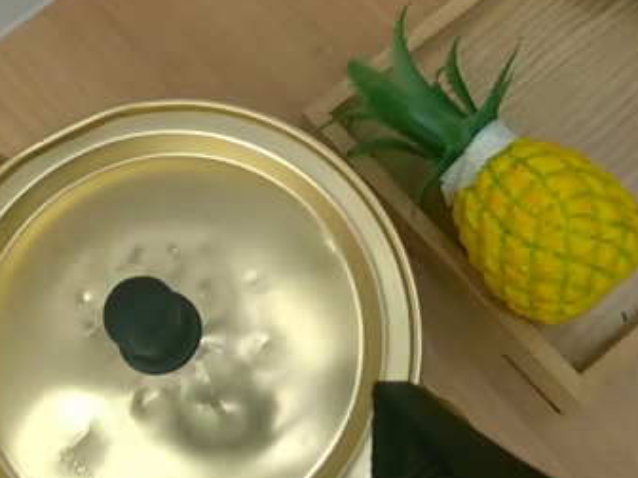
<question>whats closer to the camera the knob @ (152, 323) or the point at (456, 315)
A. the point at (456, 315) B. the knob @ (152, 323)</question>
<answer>B.</answer>
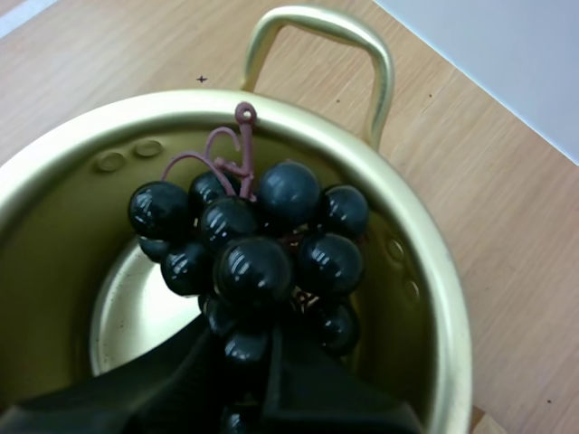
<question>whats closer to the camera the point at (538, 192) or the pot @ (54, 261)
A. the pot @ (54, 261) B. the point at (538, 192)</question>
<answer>A.</answer>
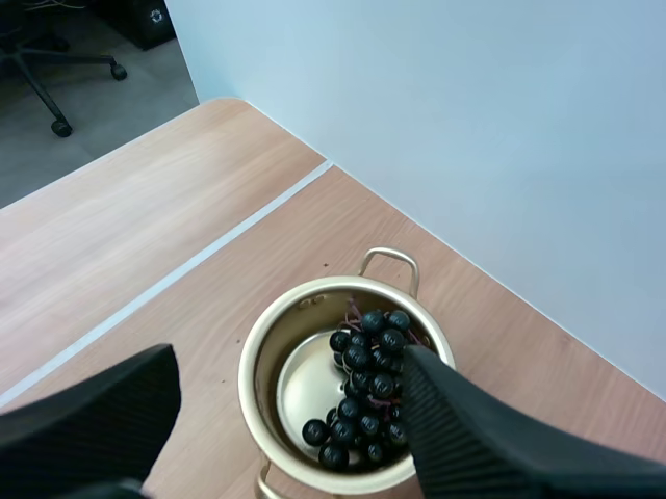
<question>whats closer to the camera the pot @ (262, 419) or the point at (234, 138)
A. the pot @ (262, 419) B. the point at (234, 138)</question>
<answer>A.</answer>
